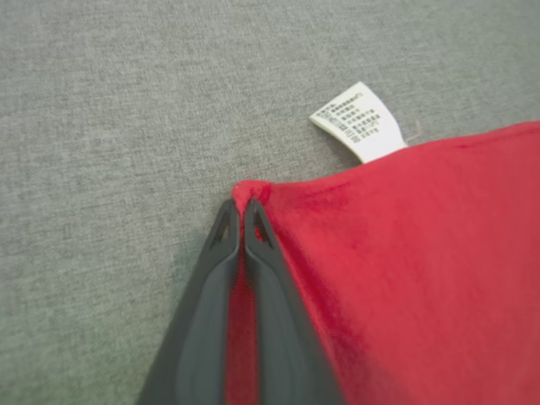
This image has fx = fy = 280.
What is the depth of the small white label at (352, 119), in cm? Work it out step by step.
Physical size ≈ 3.0 cm
Edge pixels: (336, 97), (380, 157)
Size in pixels = √((380 − 336)² + (157 − 97)²) = 74 px
Distance from the camera = focal length × physical size ÷ size in pixels = 280 × 3.0 ÷ 74 = 11.4 cm
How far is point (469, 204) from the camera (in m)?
0.106
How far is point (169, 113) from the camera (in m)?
0.101
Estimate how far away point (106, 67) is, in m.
0.104
